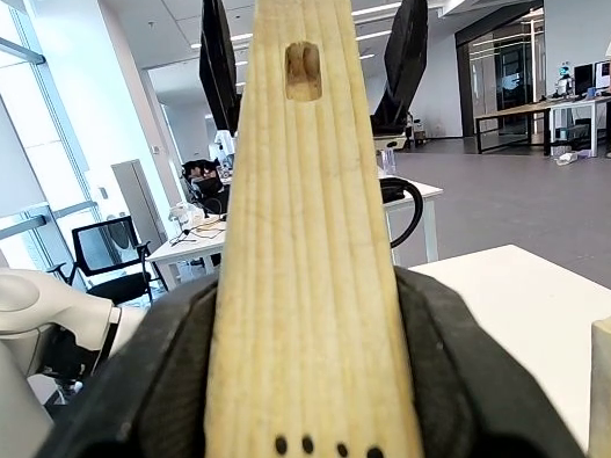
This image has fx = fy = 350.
Q1. Quick one: depth of pixel (414, 348)?
(A) 5.0 inches (B) 2.7 inches
A1. B

Q2. How much distance separates the camera from pixel (283, 125)?
(A) 5.7 inches (B) 2.0 inches (C) 2.8 inches (D) 4.0 inches
A2. D

Q3. Is the separation between pixel (282, 304) and the camera under 2 inches?
(A) No (B) Yes
A3. A

Q4. What is the true 3D distance from pixel (283, 125) to pixel (282, 304)?
(A) 16.4 inches (B) 2.0 inches (C) 8.2 inches (D) 4.1 inches
A4. B

Q5. Tell me the distance from the viewpoint to pixel (343, 172).
(A) 3.6 inches (B) 7.2 inches
A5. A

Q6. From the camera, how far is pixel (159, 334)?
(A) 4.2 inches (B) 2.6 inches (C) 1.6 inches
A6. B

Q7. Give the depth of pixel (262, 232) relative to the camera.
(A) 3.4 inches (B) 1.3 inches (C) 5.6 inches (D) 2.1 inches
A7. A

Q8. Checking: how far is pixel (177, 340) from my camera right now?
(A) 0.8 inches (B) 2.6 inches (C) 1.4 inches
A8. B

